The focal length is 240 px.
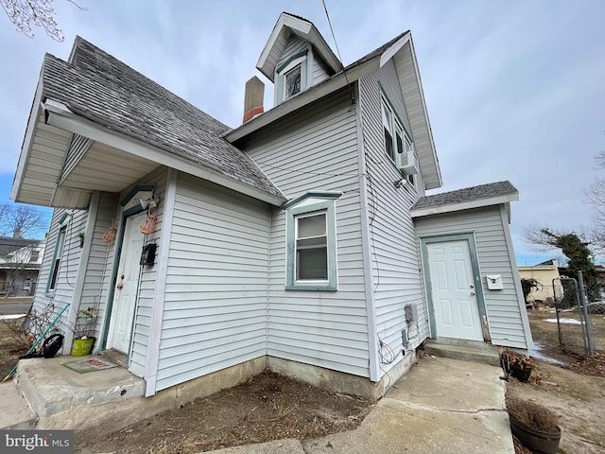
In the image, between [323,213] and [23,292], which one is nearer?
[323,213]

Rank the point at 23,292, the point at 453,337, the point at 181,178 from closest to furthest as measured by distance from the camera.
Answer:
the point at 181,178
the point at 453,337
the point at 23,292

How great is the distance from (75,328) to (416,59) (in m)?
9.80

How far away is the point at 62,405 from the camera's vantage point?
235cm

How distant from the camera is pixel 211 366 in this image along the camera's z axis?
3.54 meters

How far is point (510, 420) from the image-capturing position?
262 cm

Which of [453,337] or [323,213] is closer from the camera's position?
[323,213]

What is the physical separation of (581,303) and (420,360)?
13.6 ft

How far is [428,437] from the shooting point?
245 cm

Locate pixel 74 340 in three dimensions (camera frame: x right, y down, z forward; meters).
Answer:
(-3.79, 1.87, 4.01)

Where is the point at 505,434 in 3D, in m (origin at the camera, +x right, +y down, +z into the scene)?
(2.07, 2.12, 2.46)

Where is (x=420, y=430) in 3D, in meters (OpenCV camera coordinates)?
(1.25, 2.16, 2.56)

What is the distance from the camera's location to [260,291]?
459 centimetres

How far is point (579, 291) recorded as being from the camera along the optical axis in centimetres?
571

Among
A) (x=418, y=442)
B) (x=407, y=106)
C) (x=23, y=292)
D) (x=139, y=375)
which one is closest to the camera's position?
(x=418, y=442)

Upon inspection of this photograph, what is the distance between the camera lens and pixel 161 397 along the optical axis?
297 cm

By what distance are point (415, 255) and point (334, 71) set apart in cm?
489

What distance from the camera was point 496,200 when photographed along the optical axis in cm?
530

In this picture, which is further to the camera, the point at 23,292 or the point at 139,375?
the point at 23,292

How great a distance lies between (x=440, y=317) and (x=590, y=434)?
3.09m

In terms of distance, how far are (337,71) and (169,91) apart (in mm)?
4744

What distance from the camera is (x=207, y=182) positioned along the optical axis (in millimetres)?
3961

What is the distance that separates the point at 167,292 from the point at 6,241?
41.5 meters
